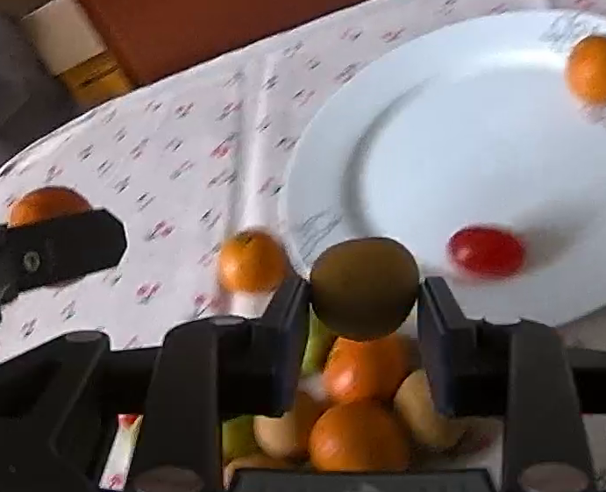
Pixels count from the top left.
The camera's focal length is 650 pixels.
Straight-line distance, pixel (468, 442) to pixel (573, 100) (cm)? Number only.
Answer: 17.6
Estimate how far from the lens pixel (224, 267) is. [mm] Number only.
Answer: 303
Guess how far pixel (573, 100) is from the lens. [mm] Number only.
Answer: 294
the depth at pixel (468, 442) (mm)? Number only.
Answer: 218
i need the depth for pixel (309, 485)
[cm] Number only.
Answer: 6.1
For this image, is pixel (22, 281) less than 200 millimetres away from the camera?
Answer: Yes
